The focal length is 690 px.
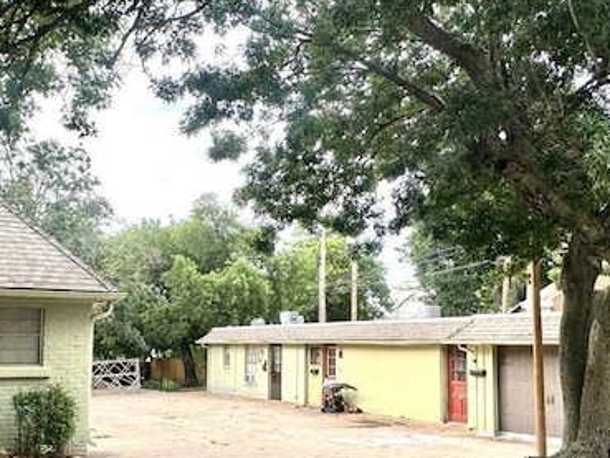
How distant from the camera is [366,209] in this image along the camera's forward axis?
11.7m

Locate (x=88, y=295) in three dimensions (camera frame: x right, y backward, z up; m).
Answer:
(-3.50, -10.85, -1.07)

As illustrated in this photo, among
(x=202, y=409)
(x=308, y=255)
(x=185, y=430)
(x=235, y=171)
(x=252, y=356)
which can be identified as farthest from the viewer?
(x=308, y=255)

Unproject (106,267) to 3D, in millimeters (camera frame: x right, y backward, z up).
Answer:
(-9611, -32646, -1841)

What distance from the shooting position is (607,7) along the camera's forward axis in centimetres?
720

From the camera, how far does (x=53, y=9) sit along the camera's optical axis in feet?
24.1

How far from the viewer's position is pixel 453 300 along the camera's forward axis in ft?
128

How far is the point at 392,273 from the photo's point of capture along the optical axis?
1852 inches

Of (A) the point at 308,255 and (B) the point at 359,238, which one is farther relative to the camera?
(A) the point at 308,255

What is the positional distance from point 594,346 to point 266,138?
547cm

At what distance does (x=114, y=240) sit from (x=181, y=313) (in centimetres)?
889

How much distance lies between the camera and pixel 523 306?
24.1 meters

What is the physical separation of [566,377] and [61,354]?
304 inches

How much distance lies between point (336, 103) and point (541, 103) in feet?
9.91

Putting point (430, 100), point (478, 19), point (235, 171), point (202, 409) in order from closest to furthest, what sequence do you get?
point (478, 19) → point (430, 100) → point (235, 171) → point (202, 409)

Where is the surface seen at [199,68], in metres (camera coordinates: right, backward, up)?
(-1.42, -9.25, 2.12)

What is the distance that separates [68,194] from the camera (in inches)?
1235

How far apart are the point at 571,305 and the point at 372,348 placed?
12587 millimetres

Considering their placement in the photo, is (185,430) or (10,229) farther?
(185,430)

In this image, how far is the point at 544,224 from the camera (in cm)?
1058

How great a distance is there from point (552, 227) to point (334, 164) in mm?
3419

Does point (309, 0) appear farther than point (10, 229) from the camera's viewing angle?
No

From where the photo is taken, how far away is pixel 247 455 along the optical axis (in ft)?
38.8
